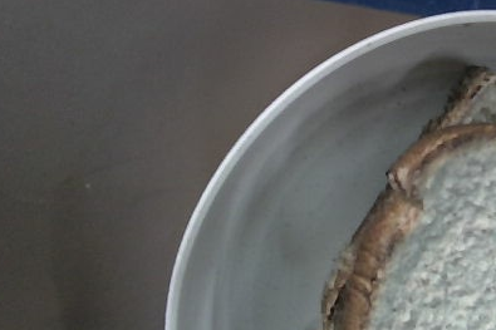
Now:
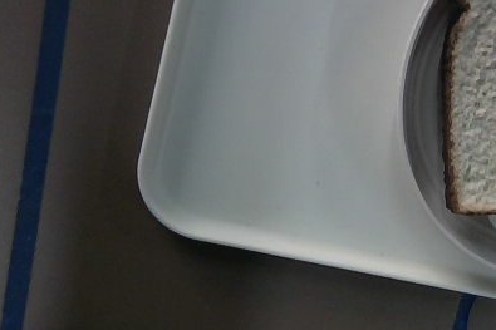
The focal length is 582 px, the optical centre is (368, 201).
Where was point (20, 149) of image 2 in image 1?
out of view
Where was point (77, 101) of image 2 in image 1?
out of view
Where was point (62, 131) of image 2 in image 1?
out of view
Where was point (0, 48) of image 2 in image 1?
out of view
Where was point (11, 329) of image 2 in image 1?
out of view
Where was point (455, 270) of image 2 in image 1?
out of view
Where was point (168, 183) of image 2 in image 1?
out of view
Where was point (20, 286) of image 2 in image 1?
out of view
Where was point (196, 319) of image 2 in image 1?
out of view
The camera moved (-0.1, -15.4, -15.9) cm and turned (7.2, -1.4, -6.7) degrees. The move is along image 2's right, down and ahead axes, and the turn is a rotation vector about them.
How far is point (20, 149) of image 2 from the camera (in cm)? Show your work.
Same point in image 1: out of view, so can't triangulate
Depth by eye ≈ 27.2 cm
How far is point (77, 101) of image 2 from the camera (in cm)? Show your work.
Same point in image 1: out of view, so can't triangulate
Depth by eye ≈ 27.4 cm
